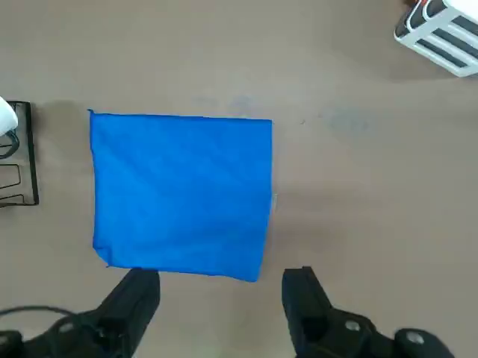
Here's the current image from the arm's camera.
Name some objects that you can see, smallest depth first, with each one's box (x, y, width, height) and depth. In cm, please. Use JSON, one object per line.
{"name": "white plastic basket", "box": [394, 0, 84, 77], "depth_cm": 46.4}
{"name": "blue cloth", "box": [90, 111, 182, 170], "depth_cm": 61.9}
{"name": "black wire rack", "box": [0, 101, 40, 107], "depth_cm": 63.9}

